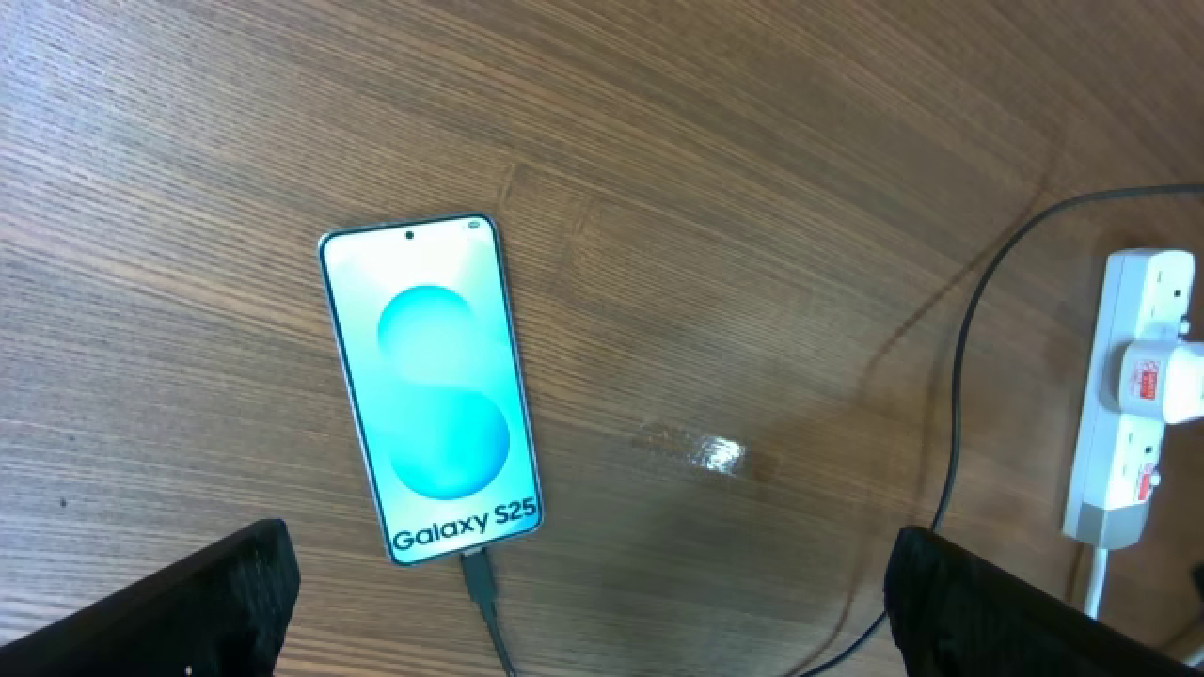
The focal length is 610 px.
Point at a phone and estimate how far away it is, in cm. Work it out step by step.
Position in the image: (416, 271)
Edge pixels: (403, 223), (473, 548)
Apparent size = sqrt((473 - 403)^2 + (548 - 223)^2) = 332 px
Actual size: about 14.5 cm
Depth = focal length * actual size / apparent size = 610 * 14.5 / 332 = 26.6 cm
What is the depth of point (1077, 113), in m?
0.372
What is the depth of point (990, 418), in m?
0.388
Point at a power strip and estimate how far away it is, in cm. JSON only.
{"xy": [1152, 273], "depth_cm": 38.0}
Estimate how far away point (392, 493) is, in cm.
25.8
